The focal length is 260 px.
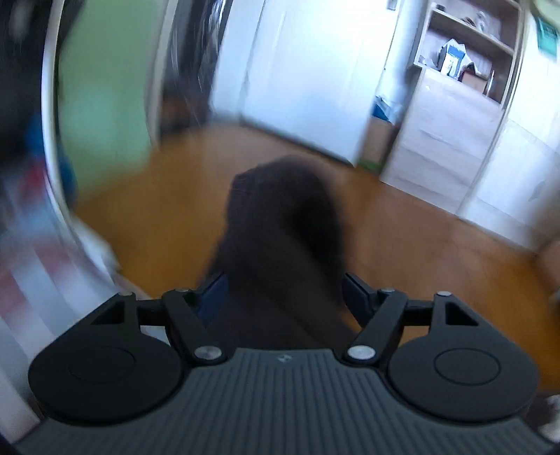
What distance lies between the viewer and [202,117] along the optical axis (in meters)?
1.51

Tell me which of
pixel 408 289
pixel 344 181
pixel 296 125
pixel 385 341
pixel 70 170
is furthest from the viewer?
pixel 296 125

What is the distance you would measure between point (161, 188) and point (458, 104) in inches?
51.35

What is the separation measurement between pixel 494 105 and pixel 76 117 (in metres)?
1.64

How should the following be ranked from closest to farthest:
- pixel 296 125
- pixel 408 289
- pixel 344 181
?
1. pixel 408 289
2. pixel 344 181
3. pixel 296 125

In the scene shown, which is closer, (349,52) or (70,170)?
(70,170)

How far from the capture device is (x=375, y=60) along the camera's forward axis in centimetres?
108.8

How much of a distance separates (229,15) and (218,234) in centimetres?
165.5

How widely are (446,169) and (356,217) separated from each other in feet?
2.12

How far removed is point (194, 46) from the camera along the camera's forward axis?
1896 millimetres

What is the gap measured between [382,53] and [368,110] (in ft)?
1.09

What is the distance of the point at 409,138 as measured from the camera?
44.13 inches

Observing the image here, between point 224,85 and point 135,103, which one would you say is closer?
point 135,103

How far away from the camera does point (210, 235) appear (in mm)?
605

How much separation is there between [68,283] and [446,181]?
1.46 m

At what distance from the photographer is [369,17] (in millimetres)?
994

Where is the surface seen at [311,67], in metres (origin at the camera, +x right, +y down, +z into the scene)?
(0.141, -0.856, 1.254)

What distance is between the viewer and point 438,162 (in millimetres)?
1098

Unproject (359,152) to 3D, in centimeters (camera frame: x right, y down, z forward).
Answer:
(39.4, -38.1, 133.7)

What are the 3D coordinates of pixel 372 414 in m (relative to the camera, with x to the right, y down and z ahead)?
(0.017, 0.039, 0.040)

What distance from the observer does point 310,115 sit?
4.482 ft

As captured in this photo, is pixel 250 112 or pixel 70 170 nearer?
pixel 70 170

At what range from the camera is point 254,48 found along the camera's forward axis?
135.7cm
